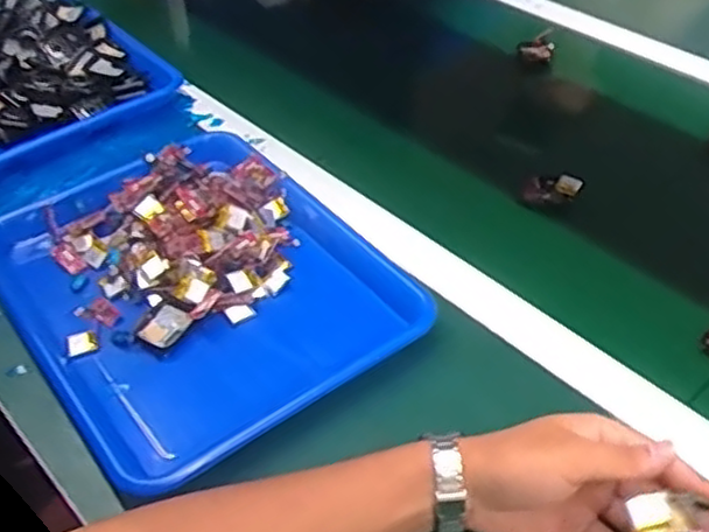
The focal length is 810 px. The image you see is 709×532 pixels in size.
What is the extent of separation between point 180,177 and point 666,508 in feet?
1.431

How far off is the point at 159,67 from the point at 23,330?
0.367m

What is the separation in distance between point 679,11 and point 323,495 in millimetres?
983

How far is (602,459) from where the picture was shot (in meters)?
0.423

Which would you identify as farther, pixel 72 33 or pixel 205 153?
pixel 72 33

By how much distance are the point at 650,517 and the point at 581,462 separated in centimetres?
4.5

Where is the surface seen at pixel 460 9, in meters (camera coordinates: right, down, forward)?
(0.136, -0.331, 1.041)

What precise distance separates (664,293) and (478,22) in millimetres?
551

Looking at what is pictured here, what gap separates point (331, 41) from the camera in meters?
1.199

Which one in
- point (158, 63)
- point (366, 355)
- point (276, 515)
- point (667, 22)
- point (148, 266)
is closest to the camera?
point (276, 515)

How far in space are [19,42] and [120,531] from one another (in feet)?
2.123

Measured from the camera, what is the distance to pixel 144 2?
121.4 cm

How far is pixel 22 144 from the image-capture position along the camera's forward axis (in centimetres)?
78.3

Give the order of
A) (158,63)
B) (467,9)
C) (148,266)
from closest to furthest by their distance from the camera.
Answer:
(148,266)
(158,63)
(467,9)

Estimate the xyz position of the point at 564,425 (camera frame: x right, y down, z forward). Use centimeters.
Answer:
(11.5, 8.7, 43.8)

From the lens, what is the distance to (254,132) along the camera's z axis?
2.630 ft

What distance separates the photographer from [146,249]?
25.20 inches

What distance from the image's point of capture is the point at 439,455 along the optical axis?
1.465 ft

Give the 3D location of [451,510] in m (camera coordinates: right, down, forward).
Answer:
(0.053, 0.134, 0.442)

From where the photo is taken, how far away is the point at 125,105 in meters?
0.825

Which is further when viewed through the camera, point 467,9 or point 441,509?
point 467,9

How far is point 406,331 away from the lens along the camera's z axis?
1.847 feet

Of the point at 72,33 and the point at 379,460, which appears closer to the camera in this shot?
the point at 379,460
